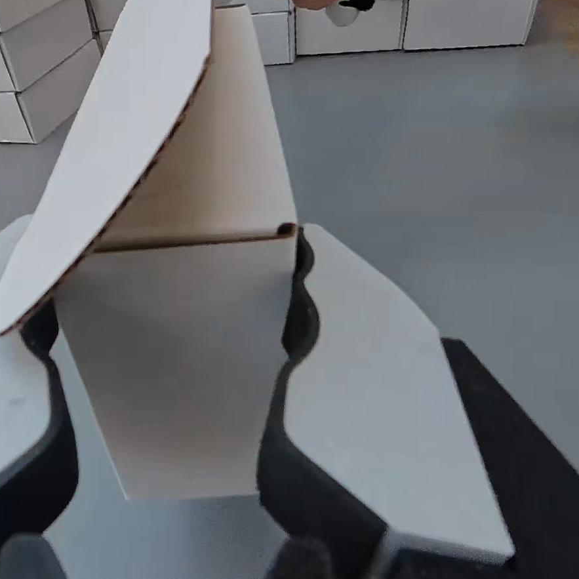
The camera sees pixel (77, 26) at a depth of 509 mm.
The camera sees pixel (420, 453) at a depth of 77 mm.
The camera sees pixel (576, 217) at a depth of 354 mm.
The camera sees pixel (499, 51) at a depth of 555 mm.
The camera sees pixel (310, 402) at a depth of 81 mm.
As the crow flies, pixel (499, 51) to pixel (576, 217) is 275 mm.
